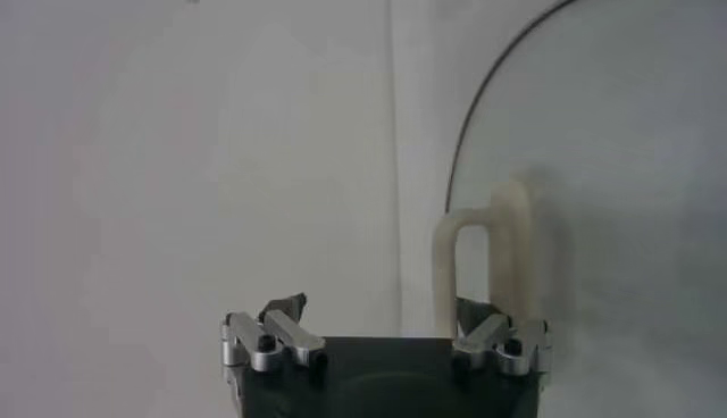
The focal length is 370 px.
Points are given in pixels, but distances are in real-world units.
Input: Length of the straight line joining point (x=616, y=181) and point (x=166, y=105)? Reply in plain English.
Output: Somewhere around 18.9 inches.
Input: Length of the straight line joining point (x=18, y=256) and point (x=133, y=217)? Reply in plain English.
Output: Somewhere around 5.5 inches.
Input: Length of the straight line joining point (x=85, y=369) and point (x=448, y=191)? Reply in plain English.
Output: Somewhere around 19.6 inches.
Input: What depth does the camera see point (x=616, y=181) at? Reply in plain English.
Output: Approximately 6.4 inches.
Input: Need depth of point (x=448, y=191) from the camera. Reply in plain English.
Output: 13.2 inches from the camera.
Input: Estimate the camera's range to point (x=166, y=105). Reply in plain English.
Output: 18.1 inches from the camera.
Input: Please report the distance between the lens and point (x=133, y=217). Reply in plain English.
Output: Looks like 18.3 inches.
